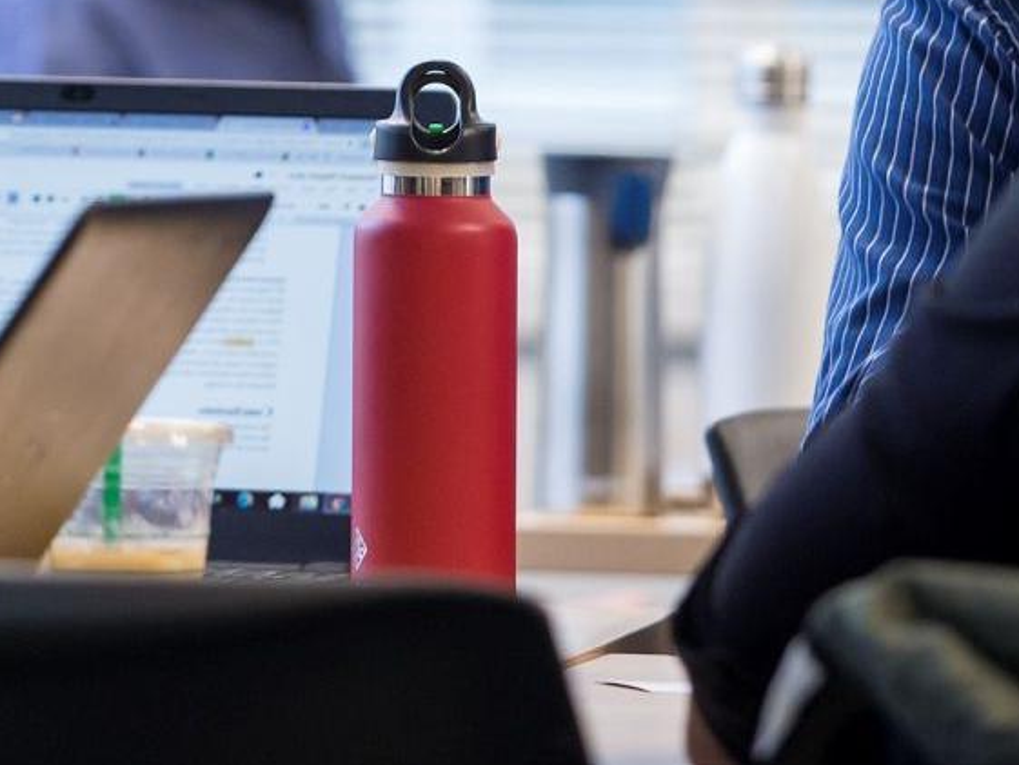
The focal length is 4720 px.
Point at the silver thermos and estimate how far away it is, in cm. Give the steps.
Location: (600, 337)
Endpoints: (596, 511), (605, 157)
Apparent size = sqrt((605 - 596)^2 + (511 - 157)^2) = 354 px
True size ≈ 23.3 cm
Distance from the camera = focal length * true size / apparent size = 4720 * 23.3 / 354 = 310.7 cm
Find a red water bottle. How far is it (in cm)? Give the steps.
Location: (436, 346)
Endpoints: (436, 66), (436, 571)
Apparent size = 571 - 66 = 505 px
True size ≈ 21.6 cm
Distance from the camera = focal length * true size / apparent size = 4720 * 21.6 / 505 = 201.9 cm
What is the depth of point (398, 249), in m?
2.010
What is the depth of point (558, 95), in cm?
367.5
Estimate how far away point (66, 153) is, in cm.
243.1
